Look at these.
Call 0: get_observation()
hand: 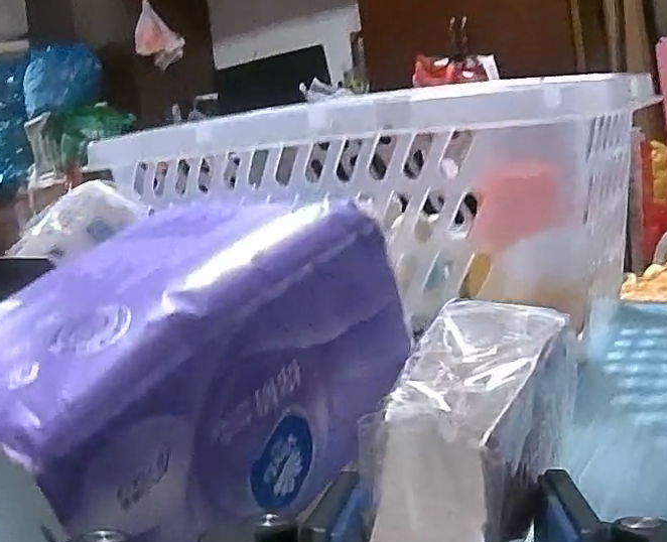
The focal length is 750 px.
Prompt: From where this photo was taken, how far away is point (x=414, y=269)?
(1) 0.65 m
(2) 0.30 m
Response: (2) 0.30 m

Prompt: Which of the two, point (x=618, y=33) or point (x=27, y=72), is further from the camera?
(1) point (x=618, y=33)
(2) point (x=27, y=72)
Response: (2) point (x=27, y=72)

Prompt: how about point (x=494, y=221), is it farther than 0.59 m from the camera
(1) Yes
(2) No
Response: (2) No

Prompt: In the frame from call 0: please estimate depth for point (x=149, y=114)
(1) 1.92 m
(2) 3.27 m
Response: (2) 3.27 m

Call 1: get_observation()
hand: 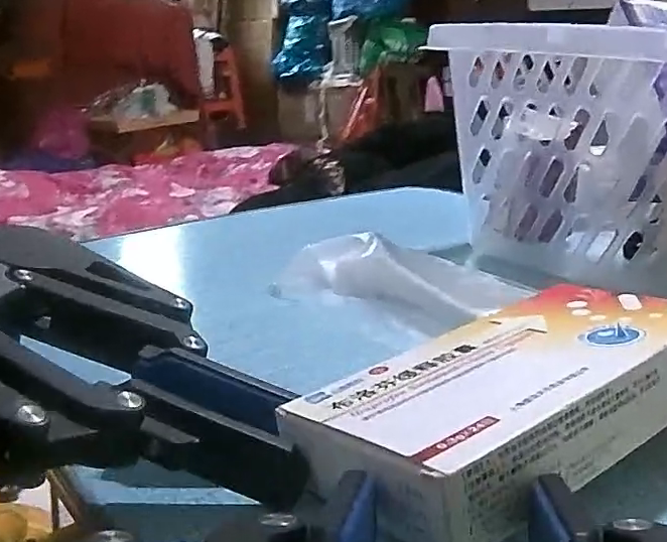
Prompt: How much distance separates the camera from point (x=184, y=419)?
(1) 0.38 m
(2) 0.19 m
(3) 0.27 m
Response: (2) 0.19 m

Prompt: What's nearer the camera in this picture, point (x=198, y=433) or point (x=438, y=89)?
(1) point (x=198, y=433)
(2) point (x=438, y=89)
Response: (1) point (x=198, y=433)

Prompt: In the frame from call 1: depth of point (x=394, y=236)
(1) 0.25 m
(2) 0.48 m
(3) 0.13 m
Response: (2) 0.48 m

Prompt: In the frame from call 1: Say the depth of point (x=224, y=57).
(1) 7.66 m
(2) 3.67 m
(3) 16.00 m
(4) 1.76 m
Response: (2) 3.67 m

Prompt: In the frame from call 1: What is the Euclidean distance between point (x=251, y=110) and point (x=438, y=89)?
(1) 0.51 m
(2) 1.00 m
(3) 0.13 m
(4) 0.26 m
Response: (2) 1.00 m

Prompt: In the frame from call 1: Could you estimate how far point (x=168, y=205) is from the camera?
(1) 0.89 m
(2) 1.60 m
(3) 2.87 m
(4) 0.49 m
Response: (2) 1.60 m

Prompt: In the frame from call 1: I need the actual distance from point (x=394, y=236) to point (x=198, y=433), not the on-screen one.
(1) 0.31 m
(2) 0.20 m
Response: (1) 0.31 m

